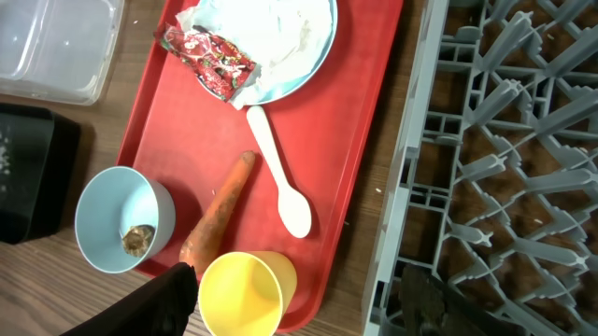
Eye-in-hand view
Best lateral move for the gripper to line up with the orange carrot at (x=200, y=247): left.
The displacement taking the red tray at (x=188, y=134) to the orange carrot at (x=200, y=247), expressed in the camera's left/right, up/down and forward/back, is 1.4 inches to the right, 4.9 inches down and 2.4 inches back.
